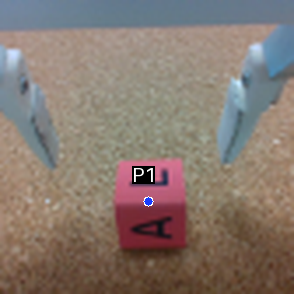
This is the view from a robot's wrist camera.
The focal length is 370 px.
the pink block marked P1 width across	3 centimetres
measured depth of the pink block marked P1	18 centimetres
